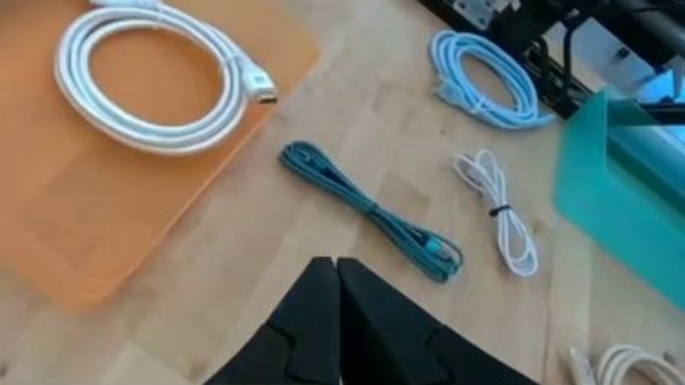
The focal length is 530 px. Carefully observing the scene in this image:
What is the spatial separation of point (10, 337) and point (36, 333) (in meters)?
0.01

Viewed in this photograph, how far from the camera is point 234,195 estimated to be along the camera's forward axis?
0.37 m

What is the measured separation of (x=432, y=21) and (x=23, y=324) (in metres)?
0.56

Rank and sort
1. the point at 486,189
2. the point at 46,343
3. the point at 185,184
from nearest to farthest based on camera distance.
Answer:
the point at 46,343, the point at 185,184, the point at 486,189

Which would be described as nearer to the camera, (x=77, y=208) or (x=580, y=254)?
(x=77, y=208)

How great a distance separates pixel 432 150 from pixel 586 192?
173 millimetres

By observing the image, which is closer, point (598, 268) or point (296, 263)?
point (296, 263)

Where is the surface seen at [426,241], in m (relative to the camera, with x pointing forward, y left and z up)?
(0.433, -0.065, -0.039)

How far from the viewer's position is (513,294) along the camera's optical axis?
47.5 cm

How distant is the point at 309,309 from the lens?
0.08 metres

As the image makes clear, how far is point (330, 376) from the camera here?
63mm

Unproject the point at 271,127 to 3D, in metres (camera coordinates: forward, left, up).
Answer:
(0.423, 0.058, 0.053)

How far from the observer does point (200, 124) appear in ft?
1.15

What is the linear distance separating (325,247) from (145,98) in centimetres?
17.1

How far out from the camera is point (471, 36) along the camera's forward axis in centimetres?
64.3

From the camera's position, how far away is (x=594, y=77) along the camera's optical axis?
2.700 feet

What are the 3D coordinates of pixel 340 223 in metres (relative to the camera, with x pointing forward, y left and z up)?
(0.411, 0.003, -0.024)

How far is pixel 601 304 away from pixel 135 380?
1.460 feet

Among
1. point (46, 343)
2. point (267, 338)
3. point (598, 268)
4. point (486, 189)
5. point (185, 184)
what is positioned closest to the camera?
point (267, 338)

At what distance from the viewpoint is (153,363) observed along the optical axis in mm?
285

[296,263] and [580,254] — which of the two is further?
[580,254]

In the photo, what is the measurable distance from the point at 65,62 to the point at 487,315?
14.61 inches

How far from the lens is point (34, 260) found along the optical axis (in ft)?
0.81
